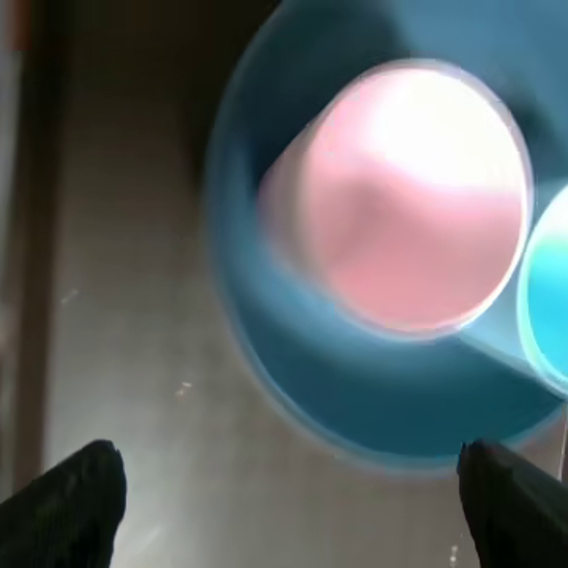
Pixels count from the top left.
### find the forward offset of the blue plate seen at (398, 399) from the fingertips along the gripper's pointing direction
No need to be exact. Don't use digits.
one hundred fifteen millimetres

### Which way should the end effector shift to line up with the blue plate, left or right?
right

